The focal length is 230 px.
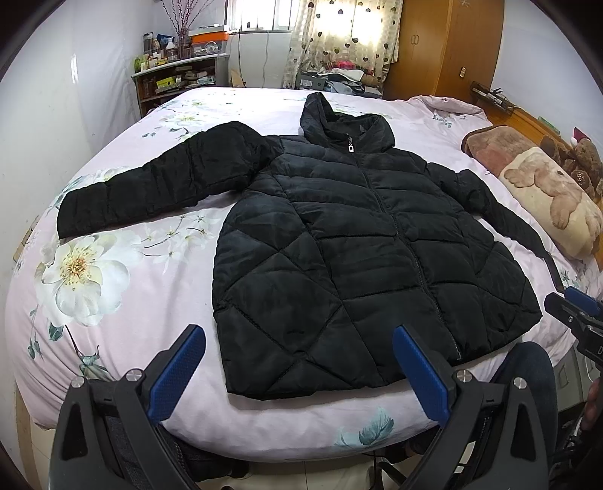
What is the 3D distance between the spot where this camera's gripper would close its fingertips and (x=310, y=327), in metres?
0.080

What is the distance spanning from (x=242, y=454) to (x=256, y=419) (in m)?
0.049

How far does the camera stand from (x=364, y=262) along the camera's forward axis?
25.5 cm

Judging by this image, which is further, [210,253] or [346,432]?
[210,253]

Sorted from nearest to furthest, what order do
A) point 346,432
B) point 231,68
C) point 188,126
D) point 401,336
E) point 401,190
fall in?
point 401,336, point 346,432, point 401,190, point 188,126, point 231,68

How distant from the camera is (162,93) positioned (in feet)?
3.824

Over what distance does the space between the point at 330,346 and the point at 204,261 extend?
17.8cm

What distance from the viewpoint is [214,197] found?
34.7cm

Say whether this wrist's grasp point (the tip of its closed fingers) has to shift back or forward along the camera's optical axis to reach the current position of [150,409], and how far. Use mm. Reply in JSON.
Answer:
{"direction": "back", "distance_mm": 79}

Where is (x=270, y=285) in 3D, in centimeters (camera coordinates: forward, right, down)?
(21.2, -2.6, 2.4)

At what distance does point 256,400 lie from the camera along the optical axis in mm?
179

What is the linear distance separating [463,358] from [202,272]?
316 millimetres

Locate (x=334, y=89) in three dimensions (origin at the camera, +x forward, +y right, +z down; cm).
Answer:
(135.2, 26.6, -125.1)

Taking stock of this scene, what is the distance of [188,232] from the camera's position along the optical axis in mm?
294

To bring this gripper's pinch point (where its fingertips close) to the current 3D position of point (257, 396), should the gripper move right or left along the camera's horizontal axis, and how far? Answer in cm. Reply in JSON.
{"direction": "left", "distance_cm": 3.2}

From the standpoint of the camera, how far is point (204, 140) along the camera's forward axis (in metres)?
0.334

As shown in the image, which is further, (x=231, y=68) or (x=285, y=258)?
(x=231, y=68)

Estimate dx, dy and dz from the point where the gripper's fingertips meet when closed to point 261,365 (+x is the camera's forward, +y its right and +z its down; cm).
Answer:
(3.6, -2.8, 4.8)

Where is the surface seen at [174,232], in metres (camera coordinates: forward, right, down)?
(0.292, -0.174, -0.038)

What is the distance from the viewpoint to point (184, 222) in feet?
1.001

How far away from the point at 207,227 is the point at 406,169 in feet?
1.377

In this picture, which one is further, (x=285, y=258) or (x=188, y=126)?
(x=188, y=126)

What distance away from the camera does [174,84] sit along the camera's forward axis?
1.146m

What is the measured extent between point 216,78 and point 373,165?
1.520 metres

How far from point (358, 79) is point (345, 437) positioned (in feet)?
6.387

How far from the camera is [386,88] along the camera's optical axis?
1.504 meters

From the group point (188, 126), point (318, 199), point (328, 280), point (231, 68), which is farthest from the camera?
point (231, 68)
